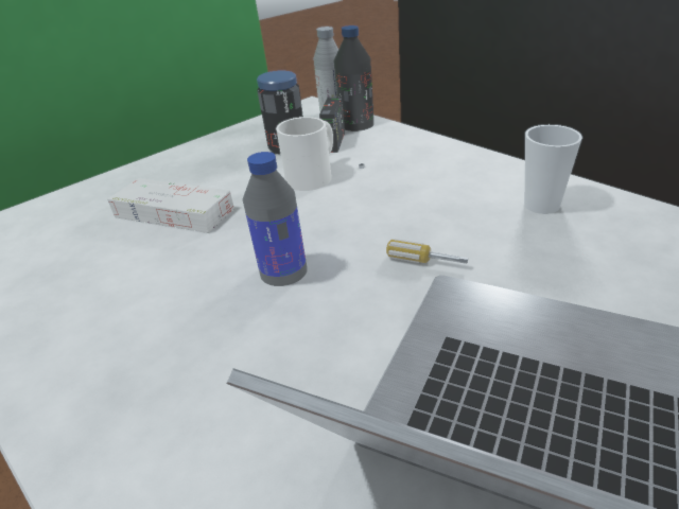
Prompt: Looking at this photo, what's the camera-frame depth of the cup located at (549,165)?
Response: I'd estimate 64.6 cm.

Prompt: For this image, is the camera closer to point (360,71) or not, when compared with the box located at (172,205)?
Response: No

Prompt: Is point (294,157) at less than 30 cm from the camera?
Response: No

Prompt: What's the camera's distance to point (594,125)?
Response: I'd say 102.7 cm.

